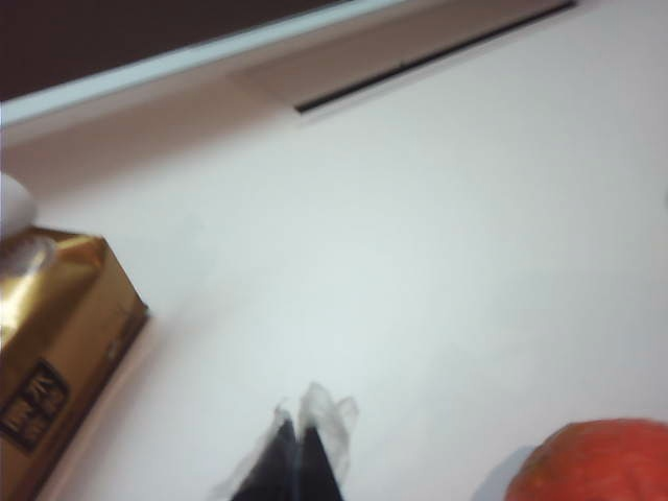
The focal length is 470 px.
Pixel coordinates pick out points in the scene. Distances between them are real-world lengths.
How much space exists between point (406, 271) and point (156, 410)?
137 mm

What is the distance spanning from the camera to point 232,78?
42.2cm

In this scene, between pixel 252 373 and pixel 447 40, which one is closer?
pixel 252 373

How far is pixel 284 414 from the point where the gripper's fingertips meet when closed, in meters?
0.11

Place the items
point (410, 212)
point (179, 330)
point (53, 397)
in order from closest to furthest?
point (53, 397)
point (179, 330)
point (410, 212)

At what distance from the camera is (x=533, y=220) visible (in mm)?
279

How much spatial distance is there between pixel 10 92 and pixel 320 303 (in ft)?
0.98

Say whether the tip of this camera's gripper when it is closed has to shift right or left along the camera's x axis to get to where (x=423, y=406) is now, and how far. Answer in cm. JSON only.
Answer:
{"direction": "right", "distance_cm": 4.3}

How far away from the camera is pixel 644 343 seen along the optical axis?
217 millimetres

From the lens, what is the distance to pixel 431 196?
0.30 meters

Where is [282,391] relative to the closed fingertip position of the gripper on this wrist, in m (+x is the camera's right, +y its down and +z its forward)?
(-0.017, 0.023, 0.111)

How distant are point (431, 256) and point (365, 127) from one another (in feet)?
0.46

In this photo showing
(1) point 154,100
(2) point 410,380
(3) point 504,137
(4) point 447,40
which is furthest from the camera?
(4) point 447,40

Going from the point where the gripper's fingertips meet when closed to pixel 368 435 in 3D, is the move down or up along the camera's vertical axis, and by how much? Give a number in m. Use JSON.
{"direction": "down", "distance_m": 0.036}

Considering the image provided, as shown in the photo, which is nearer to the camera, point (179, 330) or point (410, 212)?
point (179, 330)

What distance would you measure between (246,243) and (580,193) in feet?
0.68

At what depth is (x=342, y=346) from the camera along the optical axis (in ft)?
0.73

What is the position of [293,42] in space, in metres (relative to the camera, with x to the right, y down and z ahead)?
(-0.049, -0.209, 0.474)

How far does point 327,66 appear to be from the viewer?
43.2 centimetres

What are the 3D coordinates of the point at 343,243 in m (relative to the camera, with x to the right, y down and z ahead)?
(0.001, -0.005, 0.271)

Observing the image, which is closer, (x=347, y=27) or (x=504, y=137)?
(x=504, y=137)

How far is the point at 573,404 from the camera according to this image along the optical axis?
19.8 centimetres

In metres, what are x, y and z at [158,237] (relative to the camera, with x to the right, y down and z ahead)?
(-0.109, -0.008, 0.279)

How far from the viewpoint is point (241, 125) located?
36.6 cm

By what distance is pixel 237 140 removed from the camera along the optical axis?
351 mm

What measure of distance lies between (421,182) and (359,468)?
18.6cm

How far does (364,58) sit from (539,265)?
0.910ft
